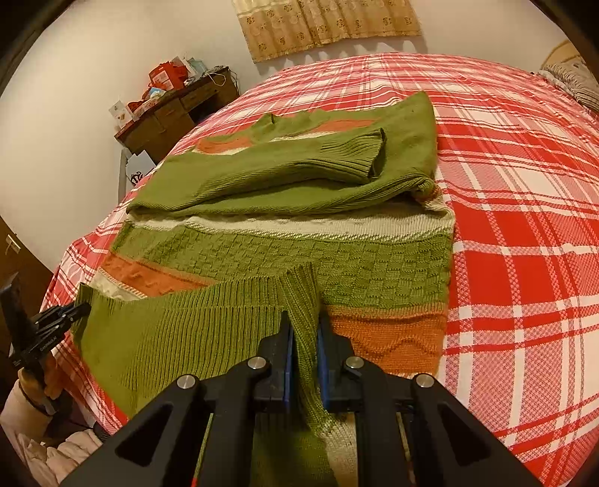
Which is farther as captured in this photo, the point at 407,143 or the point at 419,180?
the point at 407,143

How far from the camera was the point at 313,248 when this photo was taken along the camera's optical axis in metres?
0.144

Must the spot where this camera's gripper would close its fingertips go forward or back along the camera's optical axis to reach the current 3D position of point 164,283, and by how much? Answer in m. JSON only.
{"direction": "forward", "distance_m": 0.045}

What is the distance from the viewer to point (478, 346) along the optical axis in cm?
7.9

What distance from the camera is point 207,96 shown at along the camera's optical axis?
5.033 ft

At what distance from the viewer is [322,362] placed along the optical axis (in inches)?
3.11

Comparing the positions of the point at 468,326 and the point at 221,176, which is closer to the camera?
the point at 468,326

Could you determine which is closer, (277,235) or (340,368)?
(340,368)

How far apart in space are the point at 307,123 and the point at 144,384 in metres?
0.349

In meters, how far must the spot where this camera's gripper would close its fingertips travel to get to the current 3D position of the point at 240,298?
0.039

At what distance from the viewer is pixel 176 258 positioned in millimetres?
186

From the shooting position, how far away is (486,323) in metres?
0.084

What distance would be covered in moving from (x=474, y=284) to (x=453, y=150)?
15.3 centimetres

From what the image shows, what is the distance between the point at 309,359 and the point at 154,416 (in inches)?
2.65

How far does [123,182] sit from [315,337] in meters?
2.151

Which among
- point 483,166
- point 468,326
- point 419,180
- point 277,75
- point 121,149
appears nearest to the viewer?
point 468,326

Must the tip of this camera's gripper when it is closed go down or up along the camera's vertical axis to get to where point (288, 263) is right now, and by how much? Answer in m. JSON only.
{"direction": "up", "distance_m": 0.033}

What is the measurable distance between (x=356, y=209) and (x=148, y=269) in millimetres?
200

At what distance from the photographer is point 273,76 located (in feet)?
2.978

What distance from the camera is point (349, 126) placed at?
242 mm

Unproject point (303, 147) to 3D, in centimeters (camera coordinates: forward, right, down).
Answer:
(21.1, 0.1, -11.0)

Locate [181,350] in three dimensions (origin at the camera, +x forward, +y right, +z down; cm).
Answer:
(11.8, -7.4, 5.7)

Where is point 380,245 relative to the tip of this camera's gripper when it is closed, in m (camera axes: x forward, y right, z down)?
(0.000, 0.045, -0.044)

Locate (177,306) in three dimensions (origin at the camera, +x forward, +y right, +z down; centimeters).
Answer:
(14.1, -8.7, 3.4)

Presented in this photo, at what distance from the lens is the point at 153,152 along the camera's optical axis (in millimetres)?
1428

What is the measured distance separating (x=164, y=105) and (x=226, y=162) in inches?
64.82

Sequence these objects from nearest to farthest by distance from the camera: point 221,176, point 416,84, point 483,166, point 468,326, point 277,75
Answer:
1. point 468,326
2. point 483,166
3. point 221,176
4. point 416,84
5. point 277,75
